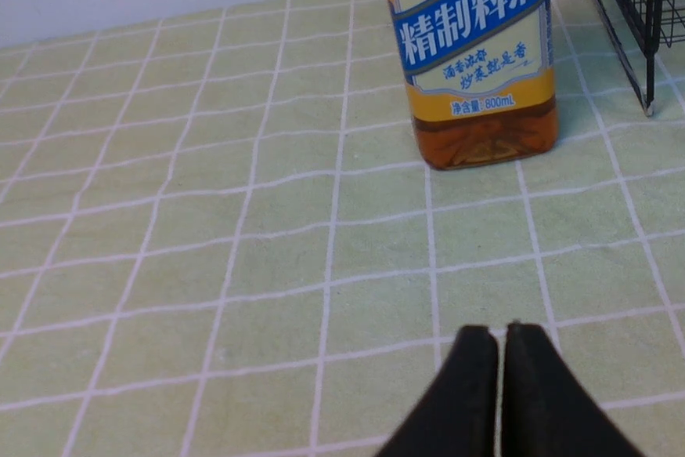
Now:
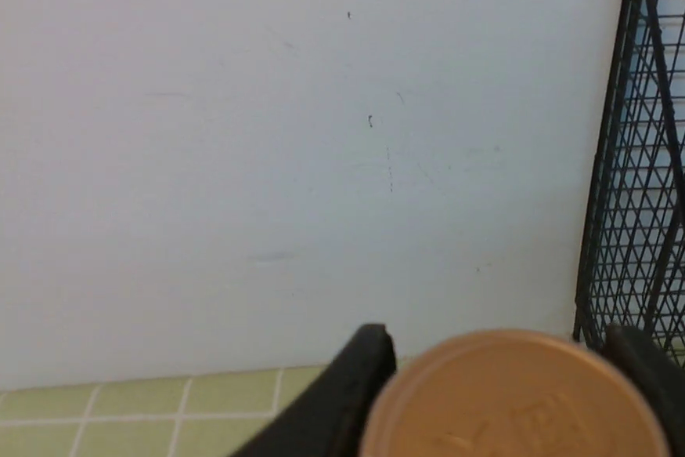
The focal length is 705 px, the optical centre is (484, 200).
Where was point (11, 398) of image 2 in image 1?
[168, 15]
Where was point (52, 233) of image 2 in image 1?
out of view
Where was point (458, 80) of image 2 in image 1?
out of view
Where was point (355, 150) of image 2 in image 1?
out of view
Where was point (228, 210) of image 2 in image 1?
out of view
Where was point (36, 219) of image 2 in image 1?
out of view
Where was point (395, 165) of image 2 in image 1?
out of view
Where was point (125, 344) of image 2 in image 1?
out of view
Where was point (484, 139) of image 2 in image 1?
out of view
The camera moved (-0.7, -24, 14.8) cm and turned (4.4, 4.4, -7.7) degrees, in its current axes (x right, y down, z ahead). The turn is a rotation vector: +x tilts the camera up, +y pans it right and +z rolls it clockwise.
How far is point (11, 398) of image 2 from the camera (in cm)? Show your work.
Same point in image 1: (168, 15)
Lens distortion: small
With the camera's turn undone = (168, 15) rotated by (-4.4, -4.4, 7.7) degrees = (133, 21)
Parallax in y = 21 - 398 = -377 px
Pixels from centre = 21 - 200 = -179 px
Depth = (focal length * move down - pixels from centre * move ahead) / parallax = (705 * (-24) - (-179) * 14.8) / (-377) = (-16920 - (-2649.2)) / (-377) = -14270.8 / (-377) = 37.9 cm
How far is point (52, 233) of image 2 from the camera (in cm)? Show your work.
Same point in image 1: out of view, so can't triangulate
Depth by eye ≈ 32.2 cm
